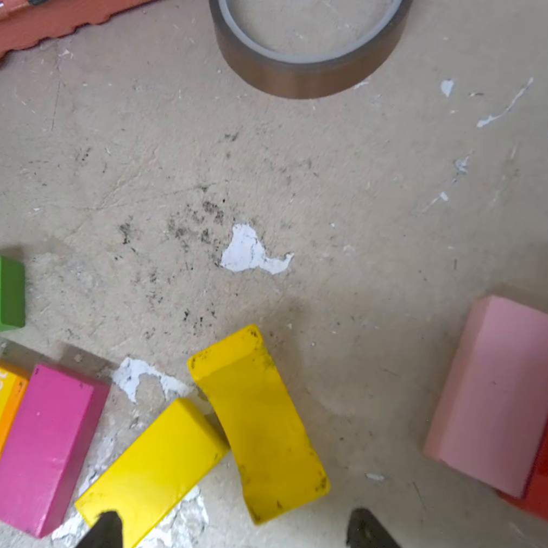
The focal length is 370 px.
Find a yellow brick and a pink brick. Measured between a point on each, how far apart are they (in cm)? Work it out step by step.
Yellow brick: pixel (235, 374), depth ≈ 13.6 cm
Pink brick: pixel (58, 415), depth ≈ 15.0 cm
Gap across the image ≈ 7.5 cm
Depth gap = 15.0 - 13.6 = 1.4 cm
Straight-line distance = sqrt(gap across the image^2 + depth gap^2) = sqrt(7.5^2 + 1.4^2) = 7.6 cm
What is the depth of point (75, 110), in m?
0.188
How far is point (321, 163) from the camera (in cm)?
16.5
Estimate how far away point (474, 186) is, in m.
0.155
